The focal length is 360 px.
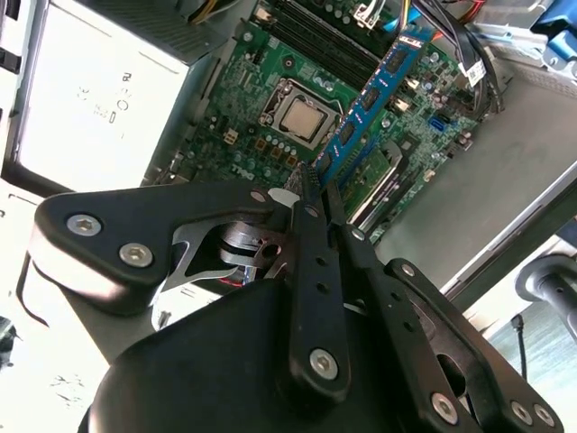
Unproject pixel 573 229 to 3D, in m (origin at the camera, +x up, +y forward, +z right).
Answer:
(-0.019, 0.431, 0.350)

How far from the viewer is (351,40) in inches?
12.38

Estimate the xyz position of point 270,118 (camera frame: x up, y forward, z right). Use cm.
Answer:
(9.5, 35.7, -1.6)

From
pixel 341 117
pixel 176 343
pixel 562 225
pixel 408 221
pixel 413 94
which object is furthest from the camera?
pixel 408 221

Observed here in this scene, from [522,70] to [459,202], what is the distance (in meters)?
0.121

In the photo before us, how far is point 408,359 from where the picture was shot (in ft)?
0.246

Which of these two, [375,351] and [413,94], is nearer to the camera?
[375,351]

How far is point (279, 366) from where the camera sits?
67mm

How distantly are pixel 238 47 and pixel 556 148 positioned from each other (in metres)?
0.273

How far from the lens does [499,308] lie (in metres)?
0.508

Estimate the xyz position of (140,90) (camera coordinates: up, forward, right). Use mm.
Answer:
(72, 208, -86)

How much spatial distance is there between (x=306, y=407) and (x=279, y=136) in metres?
0.326

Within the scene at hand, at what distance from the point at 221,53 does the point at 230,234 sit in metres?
0.272

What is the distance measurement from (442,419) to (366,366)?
0.060ft

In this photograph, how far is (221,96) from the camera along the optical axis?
34.9cm

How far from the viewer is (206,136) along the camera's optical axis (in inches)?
14.53

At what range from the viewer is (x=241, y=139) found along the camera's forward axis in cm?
37.0

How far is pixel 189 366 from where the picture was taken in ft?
0.204

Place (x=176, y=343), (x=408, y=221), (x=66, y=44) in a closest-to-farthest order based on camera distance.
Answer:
1. (x=176, y=343)
2. (x=66, y=44)
3. (x=408, y=221)

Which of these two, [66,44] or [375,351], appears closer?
[375,351]

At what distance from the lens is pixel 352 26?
308 millimetres

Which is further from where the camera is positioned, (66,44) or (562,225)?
(562,225)

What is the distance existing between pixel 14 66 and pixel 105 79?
0.045 m
